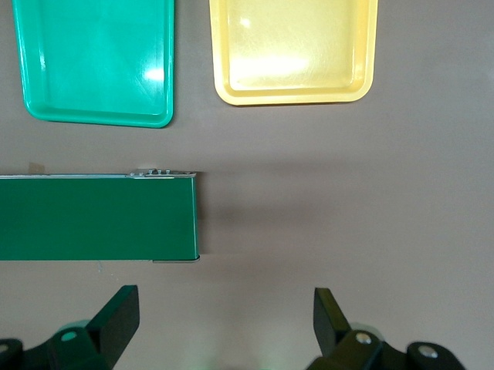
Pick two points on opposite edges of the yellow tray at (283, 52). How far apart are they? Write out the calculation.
Actual span ≈ 26.6 cm
Opposite edges: (213, 52), (373, 52)
Apparent span = 373 - 213 = 160 px
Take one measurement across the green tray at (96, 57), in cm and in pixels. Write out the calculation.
Actual span ≈ 25.4 cm
Opposite edges: (19, 63), (173, 63)
Apparent span = 173 - 19 = 154 px
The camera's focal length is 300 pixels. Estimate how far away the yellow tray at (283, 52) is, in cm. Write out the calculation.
Depth = focal length · actual span / apparent span = 300 · 26.6 / 160 = 49.9 cm
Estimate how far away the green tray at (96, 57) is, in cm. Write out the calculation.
Depth = focal length · actual span / apparent span = 300 · 25.4 / 154 = 49.5 cm
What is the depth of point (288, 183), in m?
0.566
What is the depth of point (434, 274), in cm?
61.4
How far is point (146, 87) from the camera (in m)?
0.522
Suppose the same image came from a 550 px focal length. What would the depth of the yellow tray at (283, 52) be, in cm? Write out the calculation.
Depth = focal length · actual span / apparent span = 550 · 26.6 / 160 = 91.4 cm
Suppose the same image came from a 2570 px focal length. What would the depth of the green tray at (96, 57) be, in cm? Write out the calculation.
Depth = focal length · actual span / apparent span = 2570 · 25.4 / 154 = 423.9 cm
